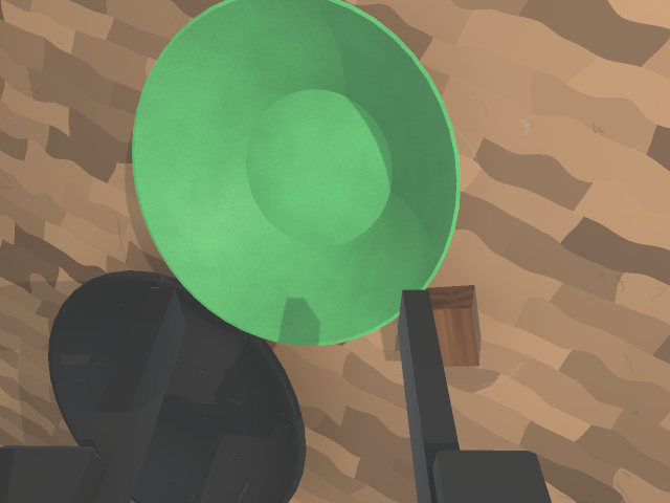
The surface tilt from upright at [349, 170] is 90°.
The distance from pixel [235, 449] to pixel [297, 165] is 181mm.
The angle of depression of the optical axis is 64°.
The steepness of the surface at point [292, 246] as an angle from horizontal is 48°.
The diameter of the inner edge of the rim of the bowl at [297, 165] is 131mm.
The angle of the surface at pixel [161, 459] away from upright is 54°.
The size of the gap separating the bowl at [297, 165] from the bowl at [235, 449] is 12mm.
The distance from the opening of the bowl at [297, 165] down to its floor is 40mm.
